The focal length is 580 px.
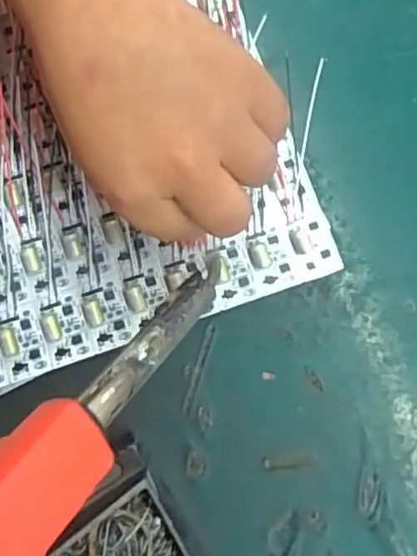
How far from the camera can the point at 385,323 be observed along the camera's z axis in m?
0.340

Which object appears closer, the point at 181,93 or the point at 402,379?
the point at 181,93

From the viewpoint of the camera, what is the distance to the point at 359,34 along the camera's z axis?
0.337 metres

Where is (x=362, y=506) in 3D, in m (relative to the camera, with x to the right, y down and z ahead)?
(0.074, 0.109, 0.341)

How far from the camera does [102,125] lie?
0.216 m

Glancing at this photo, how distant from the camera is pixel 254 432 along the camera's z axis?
0.335 metres

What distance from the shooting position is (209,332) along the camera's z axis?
1.081 ft

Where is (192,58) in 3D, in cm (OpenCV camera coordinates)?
(-0.6, -8.4, 21.2)

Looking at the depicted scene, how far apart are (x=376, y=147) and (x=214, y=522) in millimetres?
217

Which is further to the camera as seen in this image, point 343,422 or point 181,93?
point 343,422

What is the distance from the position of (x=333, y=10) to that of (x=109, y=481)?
0.286 meters

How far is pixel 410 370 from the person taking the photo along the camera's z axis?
0.342 meters

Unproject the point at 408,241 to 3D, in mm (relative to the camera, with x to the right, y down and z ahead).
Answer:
(108, -24, 342)

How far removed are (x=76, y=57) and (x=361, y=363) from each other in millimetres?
222

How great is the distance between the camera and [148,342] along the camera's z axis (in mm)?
235

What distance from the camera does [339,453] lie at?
13.32 inches

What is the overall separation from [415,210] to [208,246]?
0.396ft

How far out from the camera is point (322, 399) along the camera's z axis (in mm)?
337

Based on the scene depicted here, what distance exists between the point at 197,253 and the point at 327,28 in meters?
0.158

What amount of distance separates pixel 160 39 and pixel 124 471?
0.684 ft
